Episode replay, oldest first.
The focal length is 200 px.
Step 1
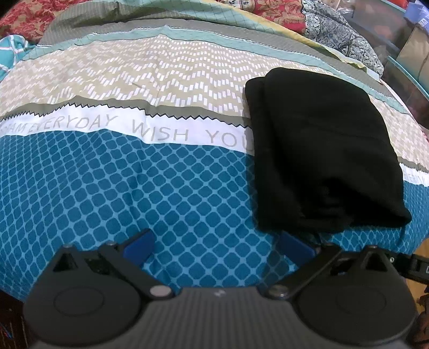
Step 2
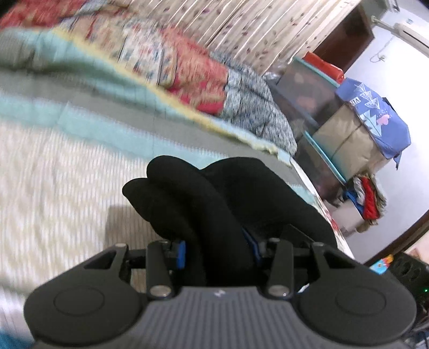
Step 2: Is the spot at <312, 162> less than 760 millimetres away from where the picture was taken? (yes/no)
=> no
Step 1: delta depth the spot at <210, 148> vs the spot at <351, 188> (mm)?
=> 64 millimetres
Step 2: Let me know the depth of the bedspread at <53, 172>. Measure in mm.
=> 223 millimetres
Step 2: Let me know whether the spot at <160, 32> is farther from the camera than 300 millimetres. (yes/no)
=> yes
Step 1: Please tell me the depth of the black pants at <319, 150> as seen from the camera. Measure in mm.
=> 138 millimetres
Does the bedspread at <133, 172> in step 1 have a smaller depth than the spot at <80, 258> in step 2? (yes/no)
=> yes
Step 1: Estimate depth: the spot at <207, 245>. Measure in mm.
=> 138 millimetres
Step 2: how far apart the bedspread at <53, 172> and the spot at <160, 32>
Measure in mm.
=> 694 millimetres
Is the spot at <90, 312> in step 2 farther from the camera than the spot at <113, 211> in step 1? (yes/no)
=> no
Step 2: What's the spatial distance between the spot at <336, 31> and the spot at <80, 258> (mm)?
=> 2402 millimetres
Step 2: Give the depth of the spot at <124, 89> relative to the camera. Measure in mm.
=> 429 millimetres
